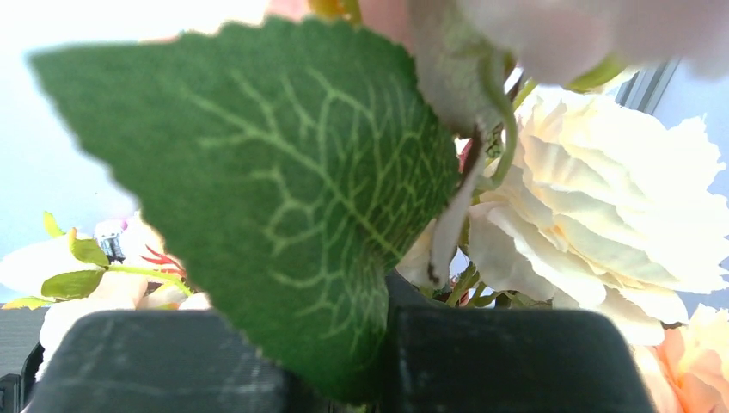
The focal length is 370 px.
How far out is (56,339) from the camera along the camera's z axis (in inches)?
6.51

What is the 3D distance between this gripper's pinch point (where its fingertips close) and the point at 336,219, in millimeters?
96

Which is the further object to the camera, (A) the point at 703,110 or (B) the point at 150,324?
(A) the point at 703,110

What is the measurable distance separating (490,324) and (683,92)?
1.636 ft

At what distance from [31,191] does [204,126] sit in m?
0.68

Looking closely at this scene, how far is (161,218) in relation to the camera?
0.127 feet

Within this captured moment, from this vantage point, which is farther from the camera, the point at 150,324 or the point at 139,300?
the point at 139,300

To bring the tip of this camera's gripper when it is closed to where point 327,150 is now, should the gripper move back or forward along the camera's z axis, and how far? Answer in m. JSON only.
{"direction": "back", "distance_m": 0.098}

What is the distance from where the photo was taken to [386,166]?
0.06 metres

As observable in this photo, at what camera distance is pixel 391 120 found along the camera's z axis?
0.06 metres

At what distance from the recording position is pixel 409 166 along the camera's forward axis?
0.07 metres

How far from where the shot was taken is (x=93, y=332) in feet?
0.11

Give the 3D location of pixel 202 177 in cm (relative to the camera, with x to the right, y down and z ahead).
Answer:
(-1.8, -0.3, 4.0)

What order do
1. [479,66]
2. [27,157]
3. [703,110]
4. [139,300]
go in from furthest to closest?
[27,157] → [703,110] → [139,300] → [479,66]

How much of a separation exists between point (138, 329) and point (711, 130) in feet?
1.60

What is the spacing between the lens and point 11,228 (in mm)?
572

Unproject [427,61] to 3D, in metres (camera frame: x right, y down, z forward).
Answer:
(0.011, -0.026, 0.067)

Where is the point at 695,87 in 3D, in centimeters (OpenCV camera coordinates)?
(33.6, -12.3, 37.6)

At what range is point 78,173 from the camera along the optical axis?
51.3 centimetres

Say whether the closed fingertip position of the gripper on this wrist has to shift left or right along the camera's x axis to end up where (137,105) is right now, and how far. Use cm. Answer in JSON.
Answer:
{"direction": "left", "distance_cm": 1.9}

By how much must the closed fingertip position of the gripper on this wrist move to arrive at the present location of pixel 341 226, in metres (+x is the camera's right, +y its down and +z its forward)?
(-0.001, -0.014, -0.093)

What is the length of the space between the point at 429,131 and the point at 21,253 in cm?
16.9

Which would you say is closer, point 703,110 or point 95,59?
point 95,59

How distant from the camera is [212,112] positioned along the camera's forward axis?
0.131 feet

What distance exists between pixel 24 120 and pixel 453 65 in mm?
607

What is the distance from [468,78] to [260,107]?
0.05 m

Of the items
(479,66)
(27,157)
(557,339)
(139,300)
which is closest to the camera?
(557,339)
